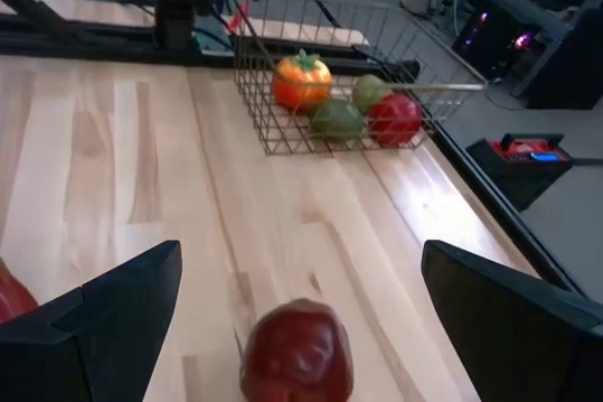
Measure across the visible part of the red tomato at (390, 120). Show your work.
Real size ≈ 7.0 cm
Edge pixels: (368, 120), (421, 120)
Apparent size = 421 - 368 = 53 px
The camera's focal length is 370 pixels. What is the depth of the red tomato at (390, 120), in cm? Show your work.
Depth = focal length * real size / apparent size = 370 * 7.0 / 53 = 48.9 cm
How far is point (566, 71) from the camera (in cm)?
278.8
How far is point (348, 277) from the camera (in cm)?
35.6
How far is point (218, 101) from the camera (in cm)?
49.6
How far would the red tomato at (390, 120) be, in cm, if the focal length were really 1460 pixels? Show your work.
Depth = focal length * real size / apparent size = 1460 * 7.0 / 53 = 192.8 cm
